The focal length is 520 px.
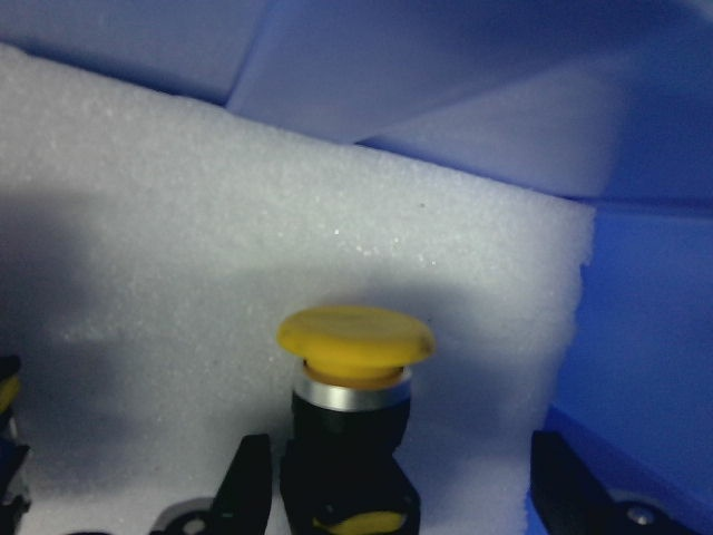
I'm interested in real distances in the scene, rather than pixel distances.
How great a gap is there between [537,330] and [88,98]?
14.2 cm

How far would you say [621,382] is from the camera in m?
0.15

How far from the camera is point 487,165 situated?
130 millimetres

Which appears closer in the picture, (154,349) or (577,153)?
(577,153)

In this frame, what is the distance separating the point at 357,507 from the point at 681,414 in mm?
90

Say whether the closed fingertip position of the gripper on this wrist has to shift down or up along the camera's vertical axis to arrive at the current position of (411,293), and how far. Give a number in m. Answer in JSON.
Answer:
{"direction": "up", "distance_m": 0.050}

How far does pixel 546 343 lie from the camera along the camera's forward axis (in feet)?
0.55

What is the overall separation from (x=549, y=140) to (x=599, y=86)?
0.03 m

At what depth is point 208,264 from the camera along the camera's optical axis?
0.435 ft

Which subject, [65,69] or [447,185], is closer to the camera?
[65,69]

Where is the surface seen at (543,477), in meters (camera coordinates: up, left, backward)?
(-0.051, -0.045, -0.126)

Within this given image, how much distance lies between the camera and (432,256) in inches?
5.94

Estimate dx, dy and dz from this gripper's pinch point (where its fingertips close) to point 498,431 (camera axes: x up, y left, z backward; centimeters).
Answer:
(0.5, -3.2, -0.7)

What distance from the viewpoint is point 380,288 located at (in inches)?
5.81

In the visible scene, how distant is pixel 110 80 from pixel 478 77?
9.4 centimetres

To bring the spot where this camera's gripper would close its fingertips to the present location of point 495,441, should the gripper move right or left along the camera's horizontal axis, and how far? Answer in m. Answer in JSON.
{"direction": "right", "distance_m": 0.031}

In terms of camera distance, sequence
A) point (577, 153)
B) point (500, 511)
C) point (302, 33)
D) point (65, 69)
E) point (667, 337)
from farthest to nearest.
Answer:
point (500, 511), point (667, 337), point (65, 69), point (577, 153), point (302, 33)

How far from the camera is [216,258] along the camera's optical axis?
0.436 feet

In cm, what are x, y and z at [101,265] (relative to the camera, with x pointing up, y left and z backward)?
(0.1, 6.3, -12.5)

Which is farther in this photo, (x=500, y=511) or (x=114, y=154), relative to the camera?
(x=500, y=511)

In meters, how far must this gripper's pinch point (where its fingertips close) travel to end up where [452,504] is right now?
0.03

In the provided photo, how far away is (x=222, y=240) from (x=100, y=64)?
47 millimetres

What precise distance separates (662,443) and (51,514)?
161 mm

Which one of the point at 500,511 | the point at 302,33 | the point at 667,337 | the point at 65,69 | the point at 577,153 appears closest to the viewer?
the point at 302,33

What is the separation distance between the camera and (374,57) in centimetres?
6.6

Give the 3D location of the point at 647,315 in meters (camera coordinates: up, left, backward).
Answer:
(-0.014, -0.084, -0.151)

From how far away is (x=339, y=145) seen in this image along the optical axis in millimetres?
138
